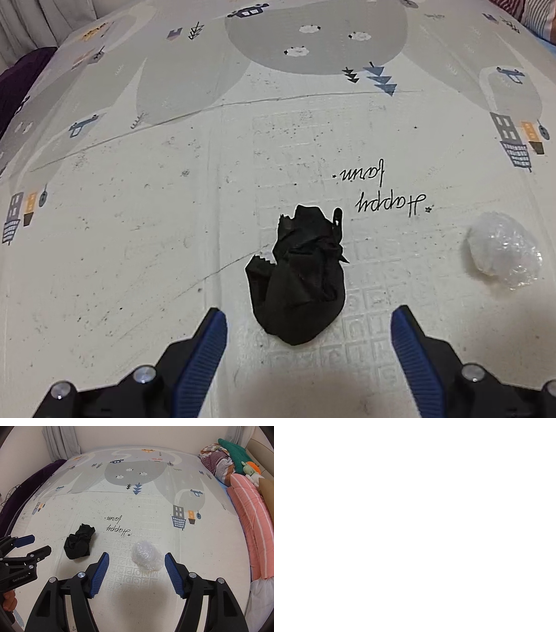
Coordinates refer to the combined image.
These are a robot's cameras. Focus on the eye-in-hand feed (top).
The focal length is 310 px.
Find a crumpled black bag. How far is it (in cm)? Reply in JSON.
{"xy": [299, 277], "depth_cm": 21.2}
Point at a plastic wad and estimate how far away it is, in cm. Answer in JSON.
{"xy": [503, 254], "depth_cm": 24.7}
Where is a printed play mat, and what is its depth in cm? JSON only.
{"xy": [115, 260], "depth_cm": 31.4}
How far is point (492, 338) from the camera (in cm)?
25.9
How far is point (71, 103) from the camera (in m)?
0.481
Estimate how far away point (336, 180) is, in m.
0.340
